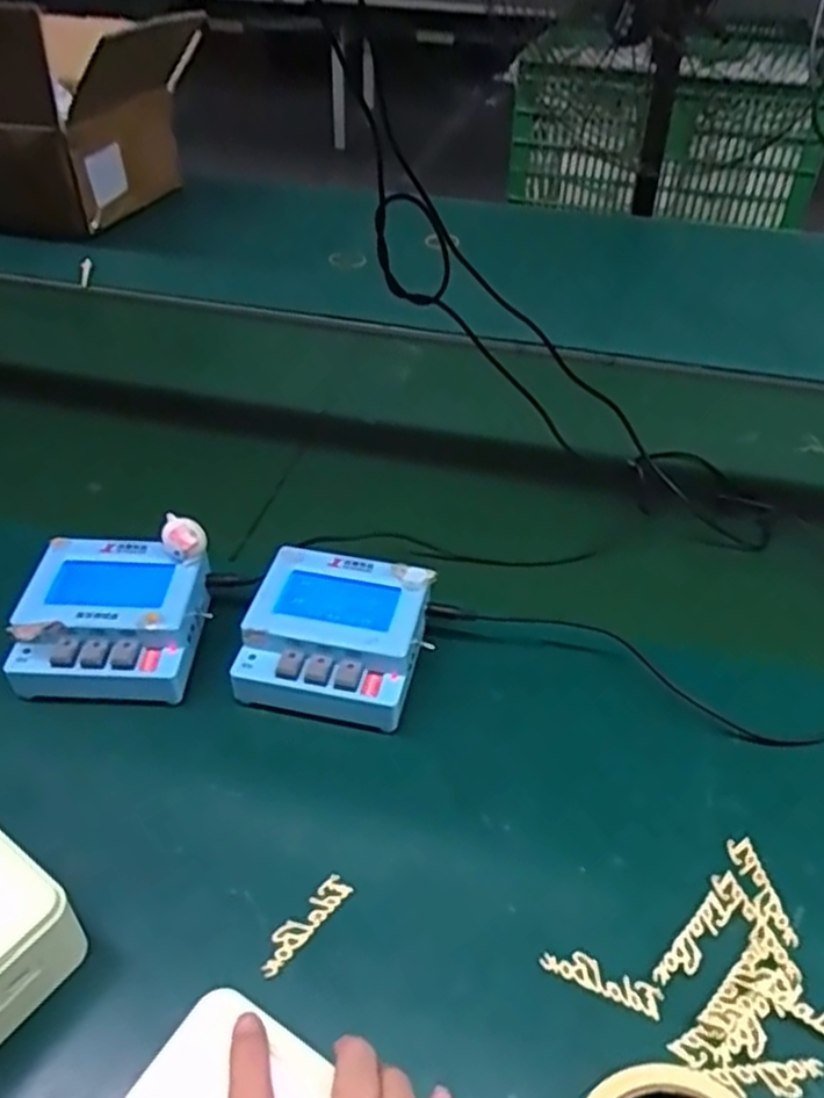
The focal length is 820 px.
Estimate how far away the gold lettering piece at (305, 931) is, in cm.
39.7
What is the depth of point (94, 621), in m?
0.482
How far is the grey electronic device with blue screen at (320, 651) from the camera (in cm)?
50.3
